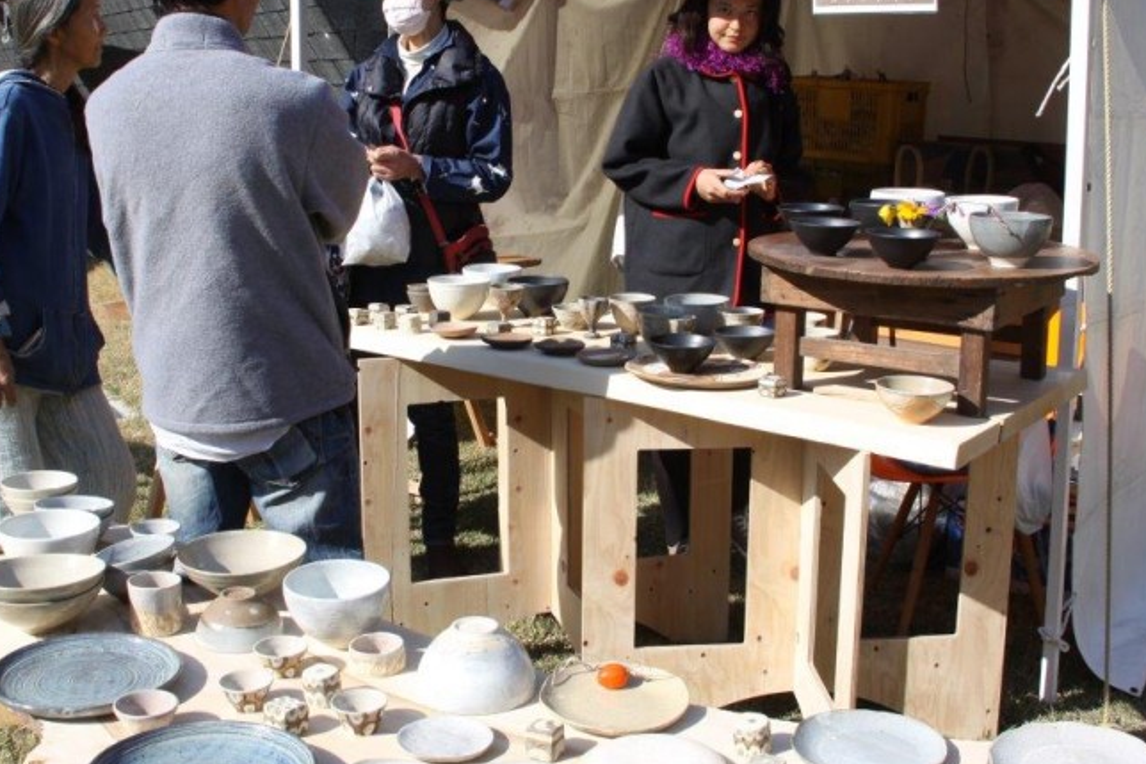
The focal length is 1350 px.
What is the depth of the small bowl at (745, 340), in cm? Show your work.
Edge pixels: (715, 338), (774, 340)
Physical size ≈ 12.4 cm
Apparent size = sqrt((774 - 715)^2 + (340 - 338)^2) = 59 px
Distance = focal length * physical size / apparent size = 1350 * 12.4 / 59 = 283.7 cm
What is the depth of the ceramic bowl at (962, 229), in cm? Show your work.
Edge pixels: (944, 208), (1020, 208)
Physical size ≈ 15.5 cm
Apparent size = 1020 - 944 = 76 px
Distance = focal length * physical size / apparent size = 1350 * 15.5 / 76 = 275.3 cm
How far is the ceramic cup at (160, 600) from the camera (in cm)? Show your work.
Edge pixels: (157, 570), (157, 638)
Physical size ≈ 9.5 cm
Apparent size = 638 - 570 = 68 px
Distance = focal length * physical size / apparent size = 1350 * 9.5 / 68 = 188.6 cm
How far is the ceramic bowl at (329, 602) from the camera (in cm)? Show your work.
Edge pixels: (281, 594), (389, 594)
Physical size ≈ 14.8 cm
Apparent size = 389 - 281 = 108 px
Distance = focal length * physical size / apparent size = 1350 * 14.8 / 108 = 185.0 cm
